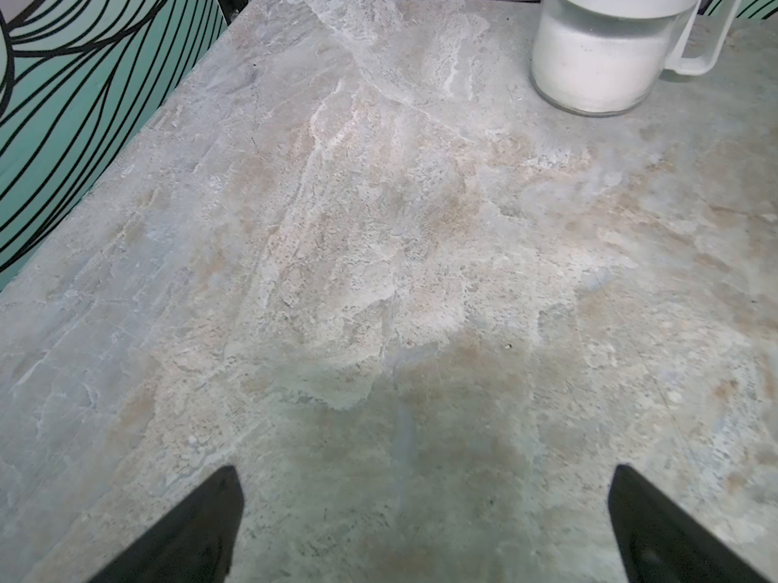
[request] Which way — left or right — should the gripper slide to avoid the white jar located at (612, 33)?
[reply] left
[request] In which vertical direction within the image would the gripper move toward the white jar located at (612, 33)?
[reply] up
